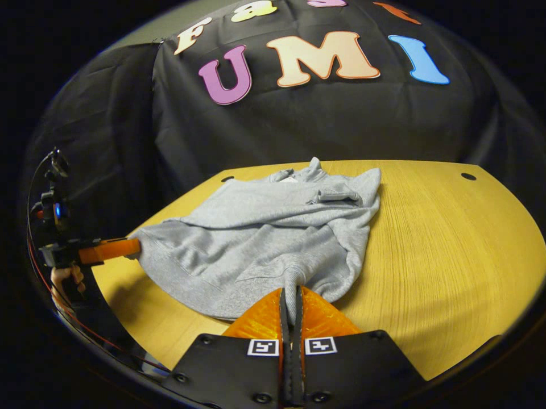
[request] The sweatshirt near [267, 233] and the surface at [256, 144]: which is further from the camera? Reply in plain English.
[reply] the surface at [256, 144]
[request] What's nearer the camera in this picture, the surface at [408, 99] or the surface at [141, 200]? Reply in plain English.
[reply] Going with the surface at [408, 99].
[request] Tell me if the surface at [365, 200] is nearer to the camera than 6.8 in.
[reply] no
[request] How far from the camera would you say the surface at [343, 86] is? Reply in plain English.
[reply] About 18.1 in.
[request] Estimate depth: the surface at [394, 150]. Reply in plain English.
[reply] Its depth is about 20.2 in.
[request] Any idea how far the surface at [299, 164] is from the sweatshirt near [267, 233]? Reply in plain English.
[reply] It comes to 18.8 in.
